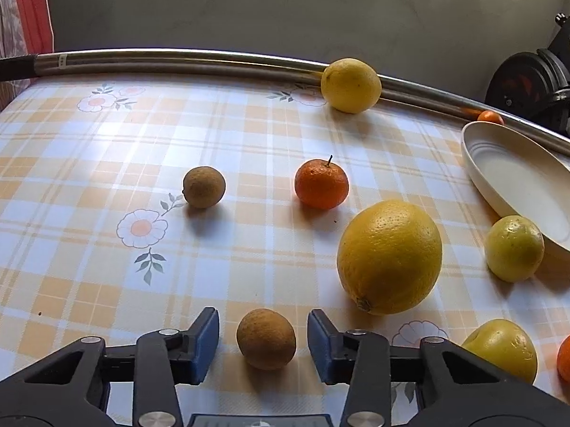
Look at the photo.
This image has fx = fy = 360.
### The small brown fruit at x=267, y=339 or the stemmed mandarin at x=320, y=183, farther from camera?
The stemmed mandarin.

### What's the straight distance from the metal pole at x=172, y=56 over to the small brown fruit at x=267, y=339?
32.2cm.

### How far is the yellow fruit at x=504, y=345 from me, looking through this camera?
13.0cm.

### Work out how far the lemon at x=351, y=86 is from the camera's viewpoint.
30.1cm.

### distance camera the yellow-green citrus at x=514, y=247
19.2cm.

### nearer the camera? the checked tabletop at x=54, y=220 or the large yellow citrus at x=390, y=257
The large yellow citrus.

